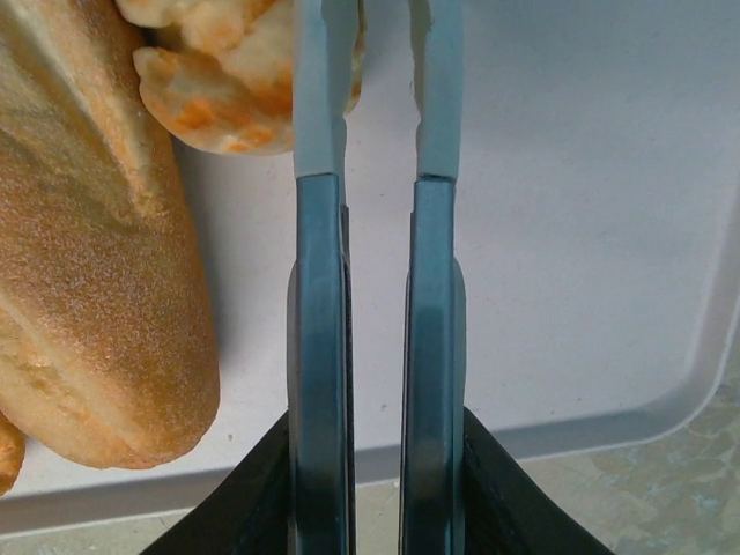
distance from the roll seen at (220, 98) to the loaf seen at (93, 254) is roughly 2.0in
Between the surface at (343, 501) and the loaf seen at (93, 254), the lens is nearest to the surface at (343, 501).
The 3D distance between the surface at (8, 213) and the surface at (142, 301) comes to 1.4in.
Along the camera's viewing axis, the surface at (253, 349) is 7.1in out.
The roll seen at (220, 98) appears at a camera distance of 4.2in.
